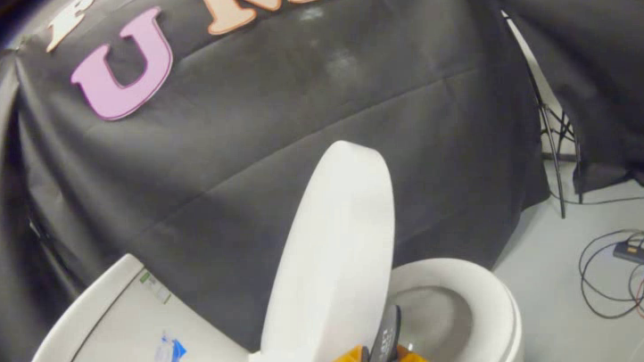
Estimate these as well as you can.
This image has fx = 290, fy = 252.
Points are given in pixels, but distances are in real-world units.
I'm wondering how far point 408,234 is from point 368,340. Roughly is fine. Looks like 69 cm.
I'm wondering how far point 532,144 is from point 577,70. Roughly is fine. Looks like 43 cm.
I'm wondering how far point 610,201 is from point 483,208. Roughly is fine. Looks like 65 cm.
